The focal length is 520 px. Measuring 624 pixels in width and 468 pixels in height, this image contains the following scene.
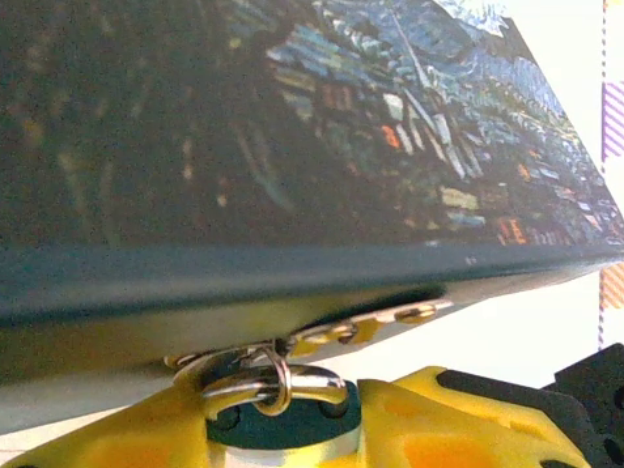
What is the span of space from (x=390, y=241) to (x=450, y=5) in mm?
75

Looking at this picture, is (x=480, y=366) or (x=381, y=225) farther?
(x=480, y=366)

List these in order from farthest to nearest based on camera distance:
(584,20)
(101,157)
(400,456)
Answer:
(584,20) → (400,456) → (101,157)

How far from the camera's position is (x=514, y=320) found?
0.39 metres

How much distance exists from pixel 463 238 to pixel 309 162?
0.03 metres

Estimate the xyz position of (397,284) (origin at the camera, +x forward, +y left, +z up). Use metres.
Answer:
(0.071, -0.012, -0.007)

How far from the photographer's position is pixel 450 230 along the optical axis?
0.08 metres

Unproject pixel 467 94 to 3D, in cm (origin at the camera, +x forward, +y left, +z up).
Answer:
(10.5, -3.1, 2.8)

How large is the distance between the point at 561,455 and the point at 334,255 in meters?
0.04

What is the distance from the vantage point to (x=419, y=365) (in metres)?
0.29

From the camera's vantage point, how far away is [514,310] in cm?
38.4

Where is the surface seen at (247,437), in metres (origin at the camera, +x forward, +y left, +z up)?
(0.082, 0.010, -0.032)

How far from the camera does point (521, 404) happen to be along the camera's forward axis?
12.8 cm

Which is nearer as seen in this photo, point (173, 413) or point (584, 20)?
point (173, 413)

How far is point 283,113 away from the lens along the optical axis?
65mm

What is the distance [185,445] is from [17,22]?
0.178 ft

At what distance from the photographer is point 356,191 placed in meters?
0.07

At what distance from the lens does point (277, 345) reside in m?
0.08

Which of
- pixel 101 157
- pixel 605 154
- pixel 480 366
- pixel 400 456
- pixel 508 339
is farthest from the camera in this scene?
pixel 605 154

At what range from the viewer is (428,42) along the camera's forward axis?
10.2 centimetres

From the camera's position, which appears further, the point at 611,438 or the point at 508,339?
the point at 508,339
